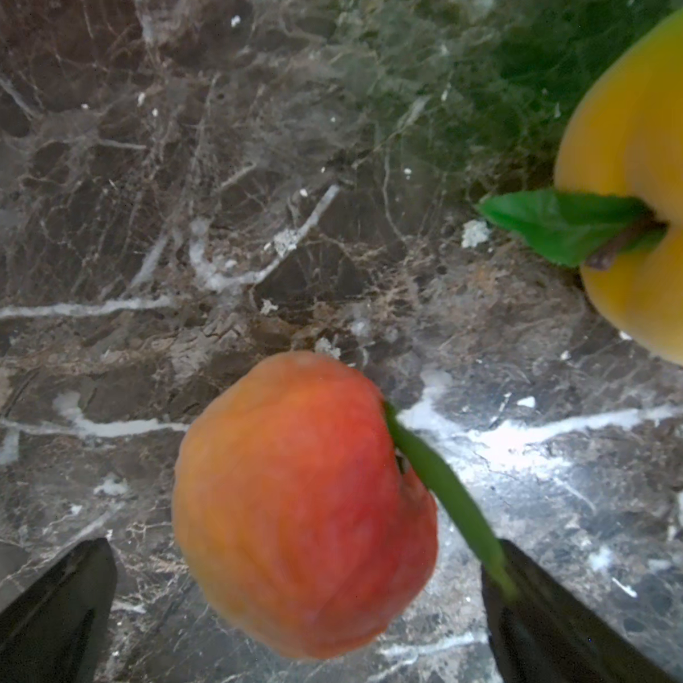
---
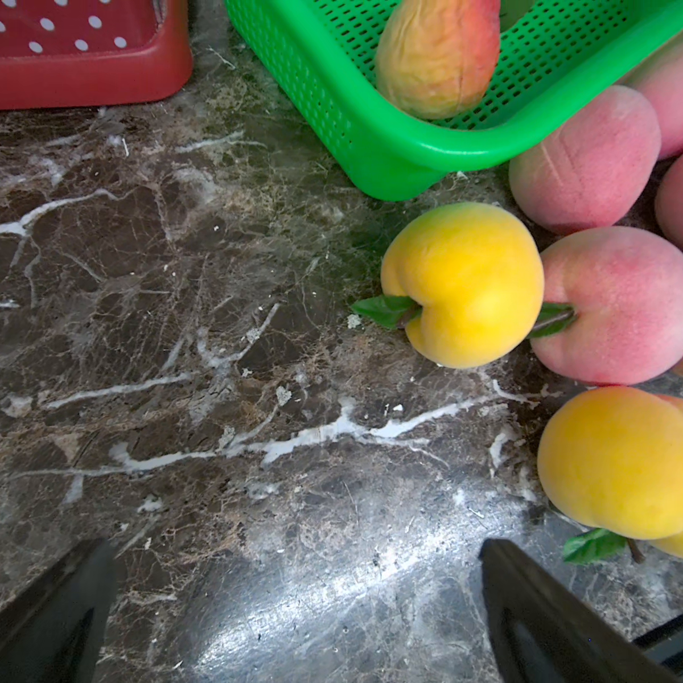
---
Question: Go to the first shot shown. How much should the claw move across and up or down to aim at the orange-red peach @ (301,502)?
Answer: 0.1 cm right; 2.8 cm up

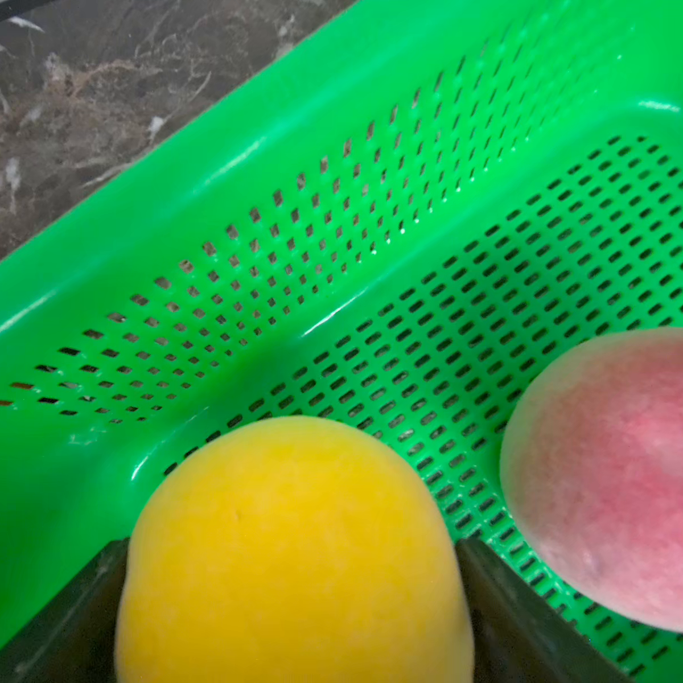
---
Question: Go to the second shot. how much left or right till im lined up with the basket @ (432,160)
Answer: 5.9 cm right

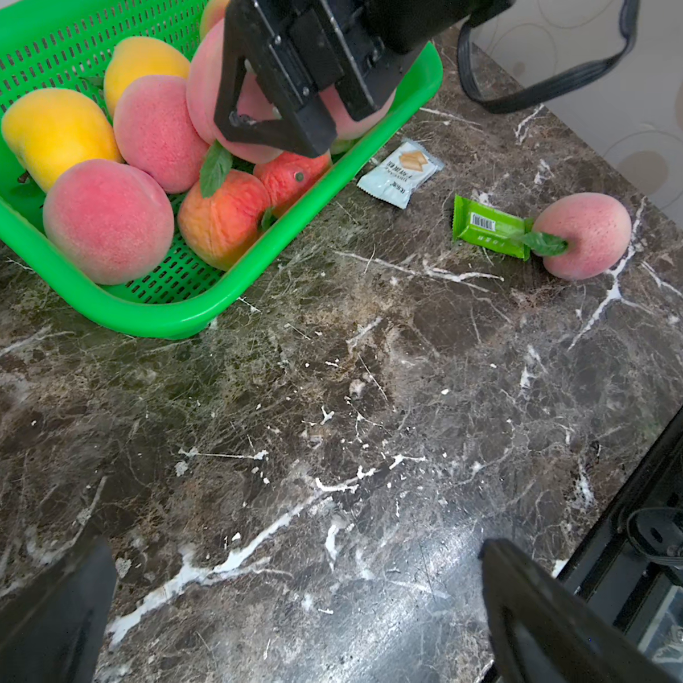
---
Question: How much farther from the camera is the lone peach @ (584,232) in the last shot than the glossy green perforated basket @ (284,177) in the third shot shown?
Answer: 24.8 cm

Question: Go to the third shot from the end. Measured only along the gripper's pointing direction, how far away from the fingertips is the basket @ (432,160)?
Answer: 11.6 cm

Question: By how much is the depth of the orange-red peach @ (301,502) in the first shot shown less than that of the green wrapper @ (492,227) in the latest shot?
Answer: 31.1 cm

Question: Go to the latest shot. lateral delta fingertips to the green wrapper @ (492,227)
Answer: 19.9 cm right

